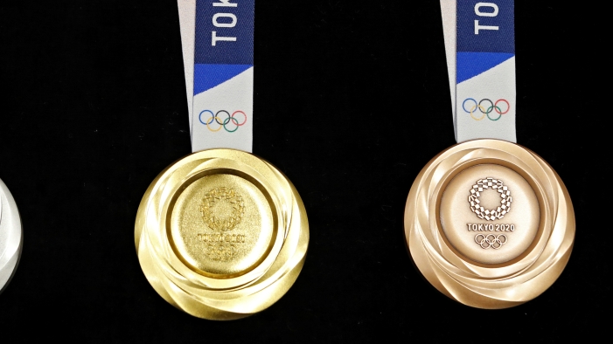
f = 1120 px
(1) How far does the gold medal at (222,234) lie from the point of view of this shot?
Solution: 55.0 cm.
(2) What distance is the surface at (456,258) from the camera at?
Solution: 54.5 cm.
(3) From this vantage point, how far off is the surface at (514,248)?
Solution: 54.8 cm.
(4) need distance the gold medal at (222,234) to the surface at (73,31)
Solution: 12.5 cm.
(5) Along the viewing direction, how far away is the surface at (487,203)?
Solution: 55.0 cm.
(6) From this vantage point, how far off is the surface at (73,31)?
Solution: 55.9 cm.
